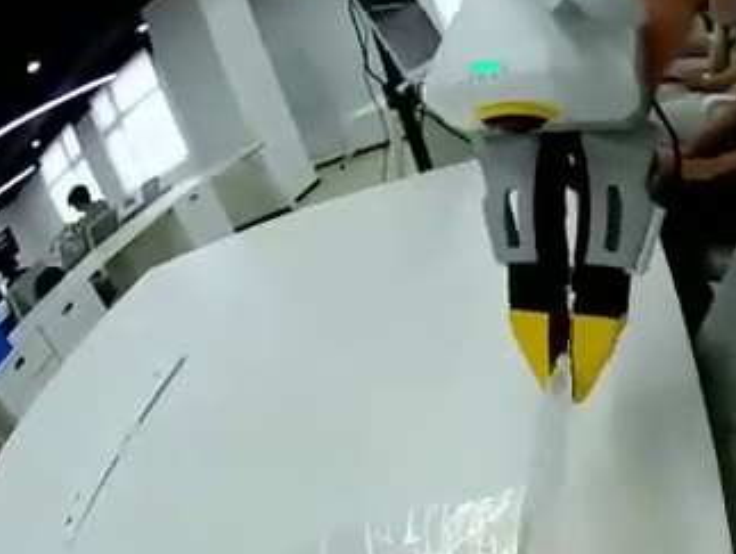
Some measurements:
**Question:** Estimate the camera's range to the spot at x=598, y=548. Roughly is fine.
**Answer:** about 0.19 m

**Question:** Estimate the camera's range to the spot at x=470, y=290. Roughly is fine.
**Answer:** about 0.45 m

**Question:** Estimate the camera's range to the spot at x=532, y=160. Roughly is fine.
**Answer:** about 0.20 m

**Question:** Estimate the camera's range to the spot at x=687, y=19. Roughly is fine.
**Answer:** about 0.17 m

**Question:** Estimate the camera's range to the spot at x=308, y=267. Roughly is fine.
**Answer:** about 0.68 m

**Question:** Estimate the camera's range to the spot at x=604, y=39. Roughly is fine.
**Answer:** about 0.13 m

